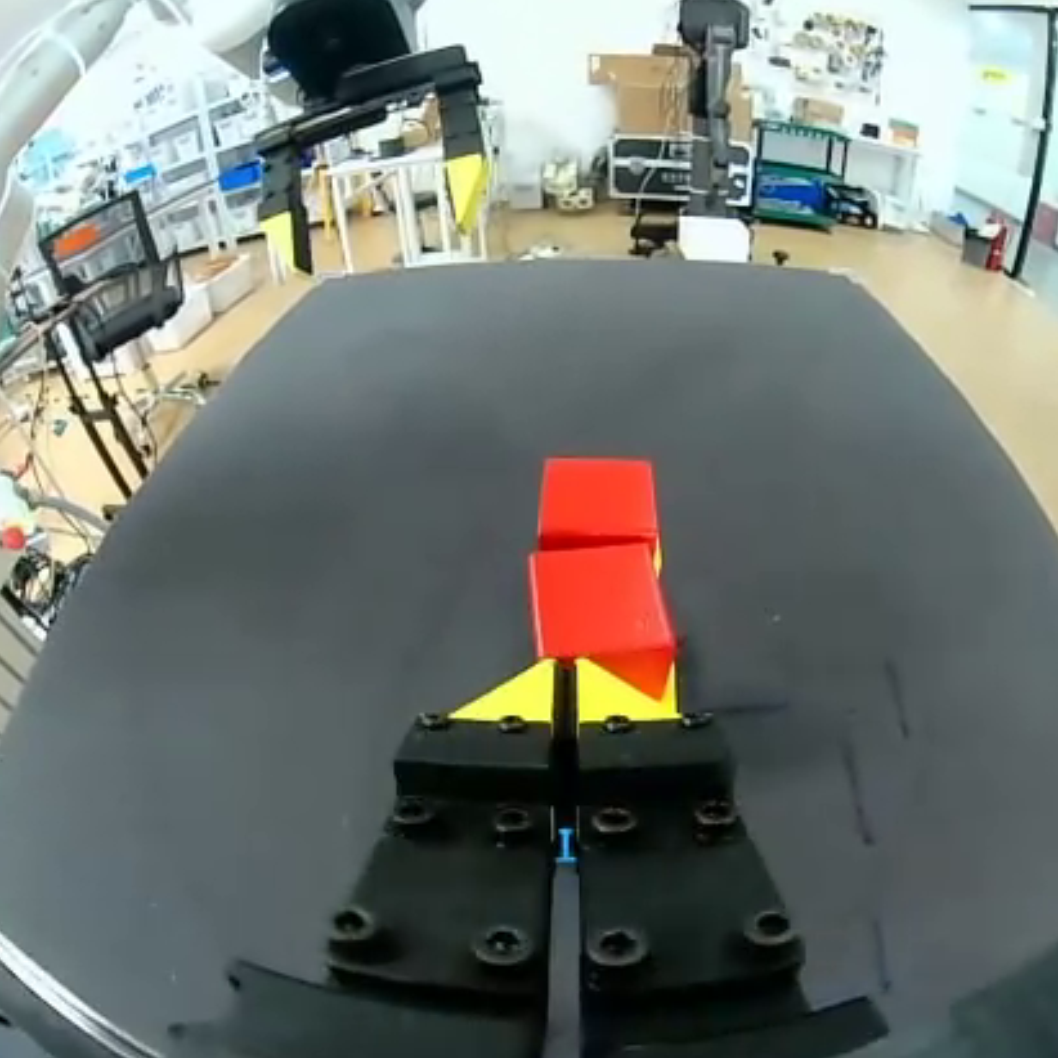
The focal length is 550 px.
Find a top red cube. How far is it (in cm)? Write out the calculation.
Pixel: (595, 500)
Endpoints: (542, 503), (655, 506)
Size in pixels = sqrt((655 - 542)^2 + (506 - 503)^2) = 113 px
Actual size ≈ 3.0 cm
Depth = focal length * actual size / size in pixels = 550 * 3.0 / 113 = 14.6 cm
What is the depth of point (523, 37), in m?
3.002
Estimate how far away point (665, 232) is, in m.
2.822
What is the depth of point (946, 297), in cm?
257.1
